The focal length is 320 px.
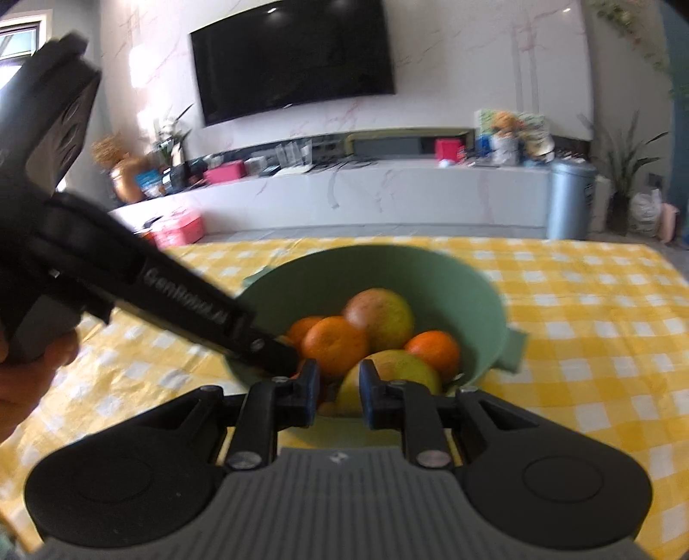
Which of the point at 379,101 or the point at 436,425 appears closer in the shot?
the point at 436,425

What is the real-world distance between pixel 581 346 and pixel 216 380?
350 millimetres

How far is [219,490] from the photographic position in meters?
0.04

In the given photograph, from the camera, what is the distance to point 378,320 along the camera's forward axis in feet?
0.80

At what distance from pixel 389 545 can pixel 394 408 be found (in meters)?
0.06

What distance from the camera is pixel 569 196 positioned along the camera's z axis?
1131mm

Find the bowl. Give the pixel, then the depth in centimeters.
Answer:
[430,275], 27.5 centimeters

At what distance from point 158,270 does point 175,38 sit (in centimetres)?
247.7

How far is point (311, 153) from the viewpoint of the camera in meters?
1.77

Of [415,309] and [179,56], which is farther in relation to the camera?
[179,56]

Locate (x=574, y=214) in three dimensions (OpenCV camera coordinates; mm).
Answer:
(1065, -344, 1153)

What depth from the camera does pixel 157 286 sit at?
0.262ft

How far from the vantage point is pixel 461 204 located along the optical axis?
152.1cm

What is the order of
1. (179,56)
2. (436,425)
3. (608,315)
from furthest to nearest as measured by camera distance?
(179,56)
(608,315)
(436,425)

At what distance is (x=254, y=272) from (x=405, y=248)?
0.25 meters

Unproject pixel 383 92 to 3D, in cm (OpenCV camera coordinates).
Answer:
(22.6, -102.9, 144.6)

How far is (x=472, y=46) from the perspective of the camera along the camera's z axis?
125.0 cm

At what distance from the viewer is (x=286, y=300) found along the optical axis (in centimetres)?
27.7
